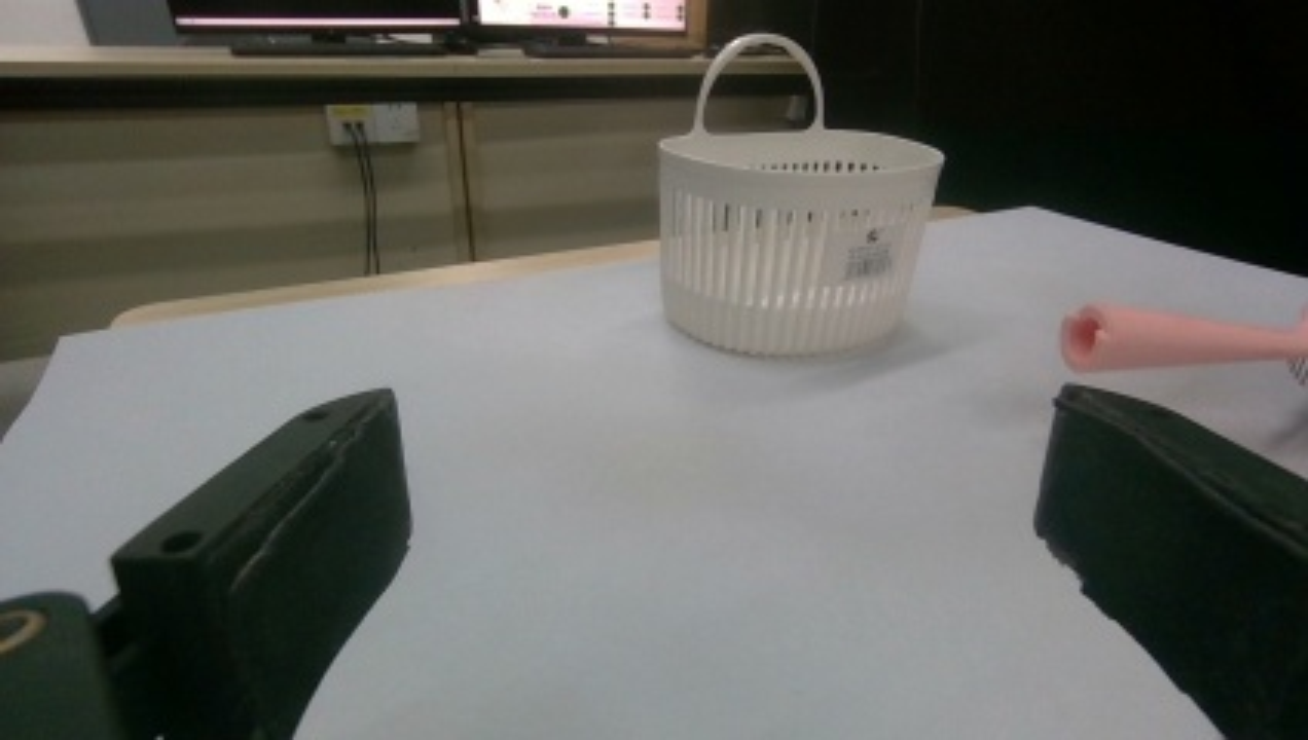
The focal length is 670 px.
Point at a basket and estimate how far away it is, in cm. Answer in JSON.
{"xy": [791, 208], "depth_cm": 31.5}
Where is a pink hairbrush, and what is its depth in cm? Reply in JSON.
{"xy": [1118, 337], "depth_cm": 26.2}
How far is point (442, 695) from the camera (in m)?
0.18
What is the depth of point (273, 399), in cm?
31.1
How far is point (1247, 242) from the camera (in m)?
0.82
